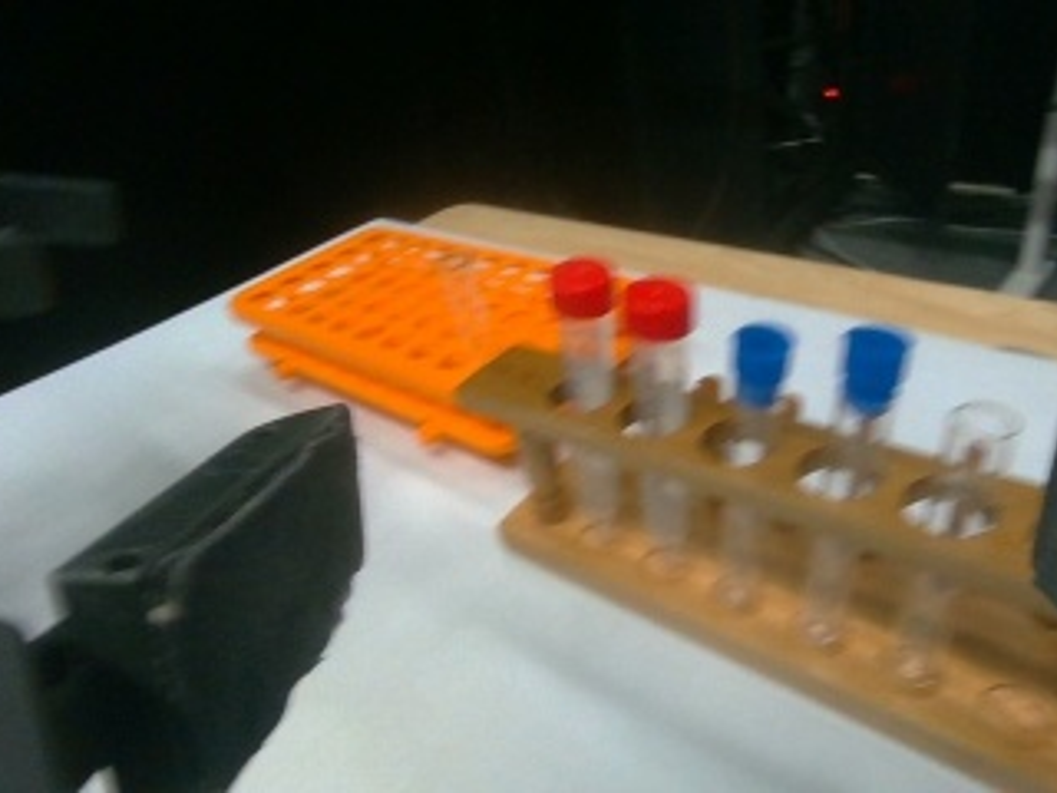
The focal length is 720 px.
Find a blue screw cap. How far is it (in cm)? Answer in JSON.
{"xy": [761, 341], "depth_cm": 18.9}
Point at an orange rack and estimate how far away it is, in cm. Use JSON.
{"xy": [398, 305], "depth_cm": 40.7}
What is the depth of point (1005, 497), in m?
0.182
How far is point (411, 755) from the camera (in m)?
0.237
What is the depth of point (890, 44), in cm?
178.0
